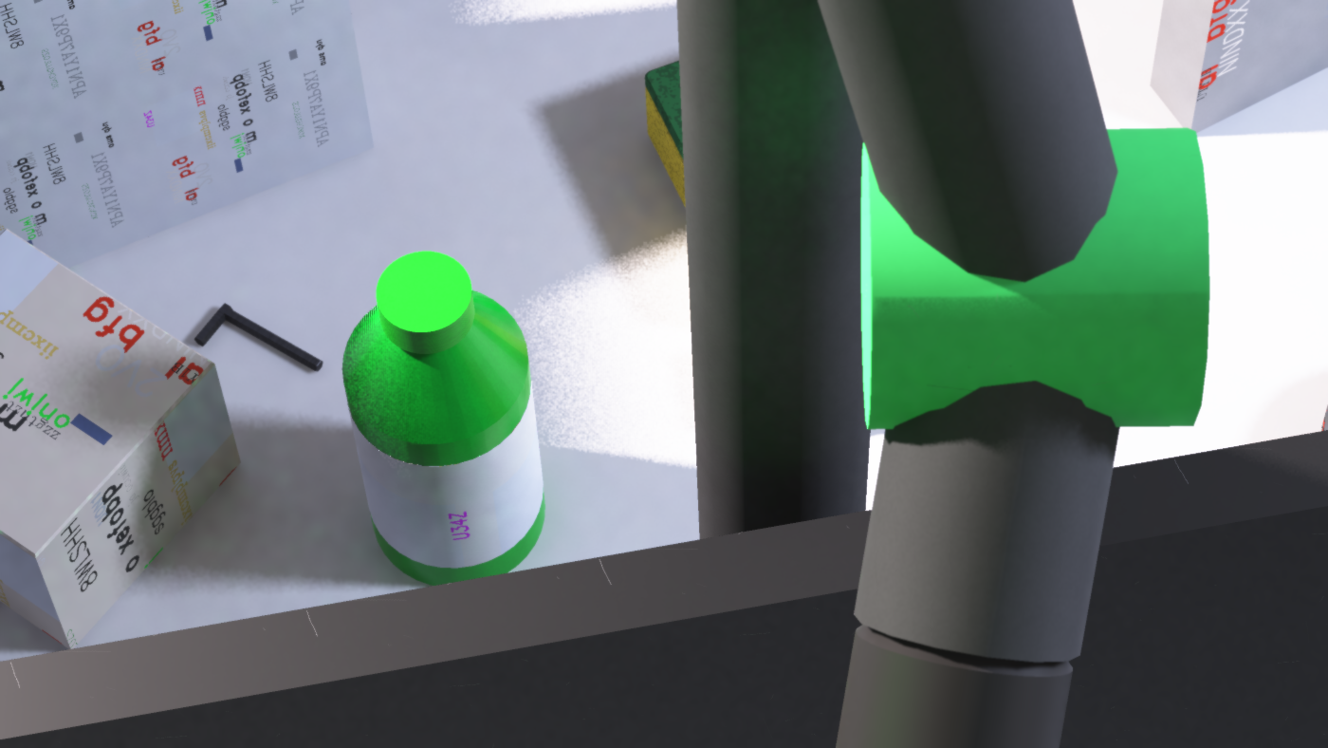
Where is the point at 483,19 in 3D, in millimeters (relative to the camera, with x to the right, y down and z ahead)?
(-68, -134, 1323)

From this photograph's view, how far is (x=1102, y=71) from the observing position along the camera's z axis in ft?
4.275

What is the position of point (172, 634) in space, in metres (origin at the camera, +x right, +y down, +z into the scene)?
(-0.115, 0.061, 0.817)

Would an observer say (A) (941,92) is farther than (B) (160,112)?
No

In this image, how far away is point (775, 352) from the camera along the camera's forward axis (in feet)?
2.577

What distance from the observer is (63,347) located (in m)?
1.172

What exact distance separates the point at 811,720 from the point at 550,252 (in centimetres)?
42.1

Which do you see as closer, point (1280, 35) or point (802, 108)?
point (802, 108)

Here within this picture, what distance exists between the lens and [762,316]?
771 millimetres

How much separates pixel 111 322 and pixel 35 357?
0.091ft

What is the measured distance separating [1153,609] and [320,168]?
51.4 cm

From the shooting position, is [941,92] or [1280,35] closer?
[941,92]

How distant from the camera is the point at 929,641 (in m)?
0.657

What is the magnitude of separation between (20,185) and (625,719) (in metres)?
0.447

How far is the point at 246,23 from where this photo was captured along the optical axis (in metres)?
1.201

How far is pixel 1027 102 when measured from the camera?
61.7 centimetres

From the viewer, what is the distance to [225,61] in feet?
3.978
